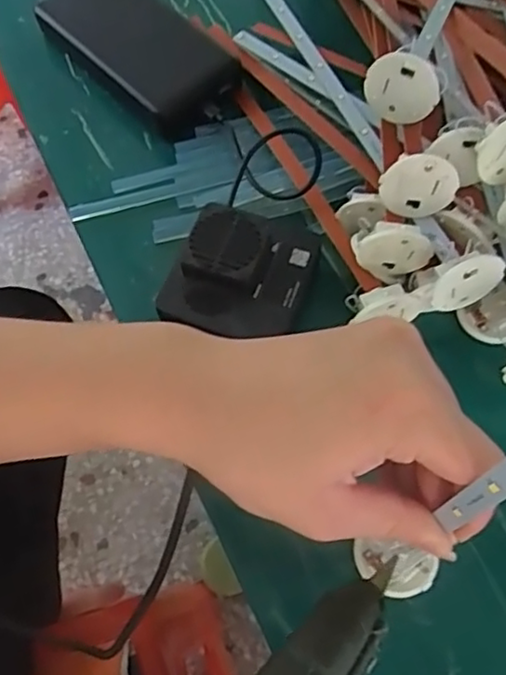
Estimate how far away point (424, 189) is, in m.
0.326
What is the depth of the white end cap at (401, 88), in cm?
34.4
